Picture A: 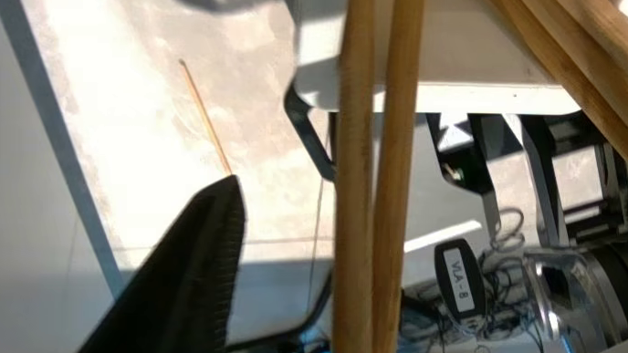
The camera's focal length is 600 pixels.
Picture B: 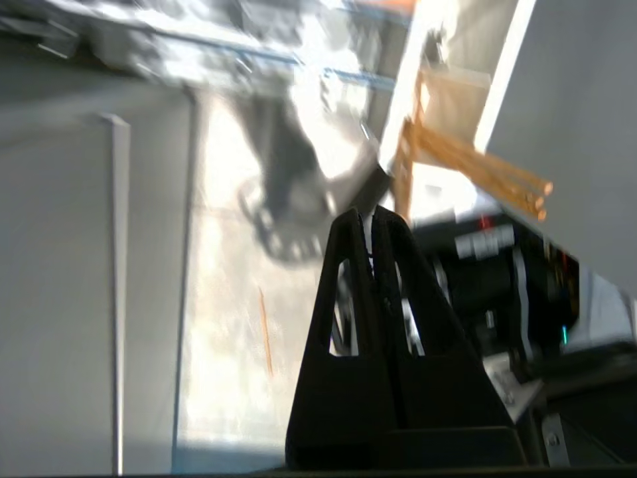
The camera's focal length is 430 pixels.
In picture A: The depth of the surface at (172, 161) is 98.8cm.
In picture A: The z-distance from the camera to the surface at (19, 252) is 67.5cm.
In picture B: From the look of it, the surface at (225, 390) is 113.1cm from the camera.
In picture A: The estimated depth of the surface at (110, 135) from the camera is 92.4cm.
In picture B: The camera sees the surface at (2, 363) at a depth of 32.0cm.
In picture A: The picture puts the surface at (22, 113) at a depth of 72.6cm.
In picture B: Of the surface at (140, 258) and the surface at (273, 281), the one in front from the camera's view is the surface at (140, 258).
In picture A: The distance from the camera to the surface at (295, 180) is 106.3cm.
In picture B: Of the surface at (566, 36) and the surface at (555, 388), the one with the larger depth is the surface at (555, 388).
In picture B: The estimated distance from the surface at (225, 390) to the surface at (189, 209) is 50.0cm.
